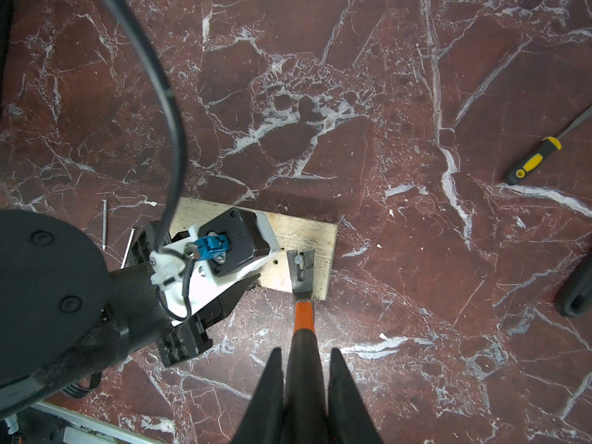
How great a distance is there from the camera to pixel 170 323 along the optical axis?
190 mm

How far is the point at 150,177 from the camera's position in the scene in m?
0.366

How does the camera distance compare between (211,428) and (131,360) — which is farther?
(131,360)

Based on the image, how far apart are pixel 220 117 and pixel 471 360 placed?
418mm

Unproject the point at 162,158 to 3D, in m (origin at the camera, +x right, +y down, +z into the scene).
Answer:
(-0.191, -0.085, 0.363)

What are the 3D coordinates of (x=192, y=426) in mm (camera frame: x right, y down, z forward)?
(-139, 257, 346)

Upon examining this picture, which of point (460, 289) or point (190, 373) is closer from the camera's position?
point (460, 289)

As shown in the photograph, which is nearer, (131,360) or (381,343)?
(381,343)

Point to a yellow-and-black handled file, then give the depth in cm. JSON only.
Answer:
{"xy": [535, 157], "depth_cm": 25.4}

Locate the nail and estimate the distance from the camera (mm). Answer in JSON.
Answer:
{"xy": [298, 261], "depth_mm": 242}

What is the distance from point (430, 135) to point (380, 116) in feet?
0.205

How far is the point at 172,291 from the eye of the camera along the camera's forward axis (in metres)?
0.174

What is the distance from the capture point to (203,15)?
13.92 inches

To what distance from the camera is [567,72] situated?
10.31 inches

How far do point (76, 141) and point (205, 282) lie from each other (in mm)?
394

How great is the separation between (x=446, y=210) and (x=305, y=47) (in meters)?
0.260

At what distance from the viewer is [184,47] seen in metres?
0.358

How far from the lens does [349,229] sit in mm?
308

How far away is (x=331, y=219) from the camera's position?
313 millimetres
